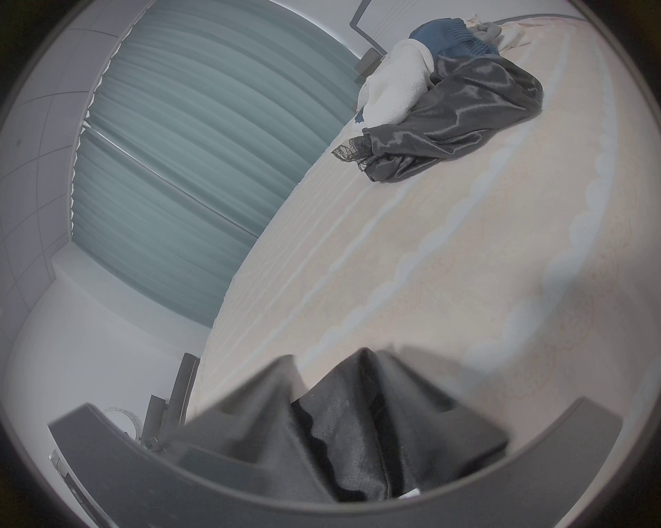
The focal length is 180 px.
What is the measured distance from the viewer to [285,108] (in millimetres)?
1029

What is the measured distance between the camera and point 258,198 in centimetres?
136.6

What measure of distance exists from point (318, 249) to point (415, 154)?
174 mm

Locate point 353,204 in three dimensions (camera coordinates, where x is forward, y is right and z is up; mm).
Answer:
(247, 33, 85)

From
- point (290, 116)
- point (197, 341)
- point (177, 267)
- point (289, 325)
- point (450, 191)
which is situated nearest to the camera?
point (450, 191)

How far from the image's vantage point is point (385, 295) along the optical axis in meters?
0.128

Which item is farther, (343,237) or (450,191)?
(343,237)

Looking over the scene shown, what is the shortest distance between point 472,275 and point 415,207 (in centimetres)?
8.5

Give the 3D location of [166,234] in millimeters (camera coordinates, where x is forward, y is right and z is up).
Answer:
(1347, -1589, 283)

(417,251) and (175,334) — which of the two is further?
(175,334)

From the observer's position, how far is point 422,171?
16.1 centimetres

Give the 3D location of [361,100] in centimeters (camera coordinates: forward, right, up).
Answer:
(76.7, 17.4, 90.7)

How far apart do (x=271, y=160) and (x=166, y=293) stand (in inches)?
77.92

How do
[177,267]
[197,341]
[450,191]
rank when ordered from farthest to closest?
[197,341] > [177,267] > [450,191]

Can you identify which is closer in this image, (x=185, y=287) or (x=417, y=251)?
(x=417, y=251)

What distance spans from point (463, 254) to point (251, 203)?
1558 millimetres

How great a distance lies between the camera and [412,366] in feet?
0.283

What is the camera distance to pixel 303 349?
6.71 inches

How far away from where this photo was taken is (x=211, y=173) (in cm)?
116.9

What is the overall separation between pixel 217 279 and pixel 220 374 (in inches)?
64.37

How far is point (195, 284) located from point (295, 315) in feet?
6.888

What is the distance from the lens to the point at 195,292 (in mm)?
1773

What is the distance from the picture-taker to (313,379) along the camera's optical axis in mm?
138
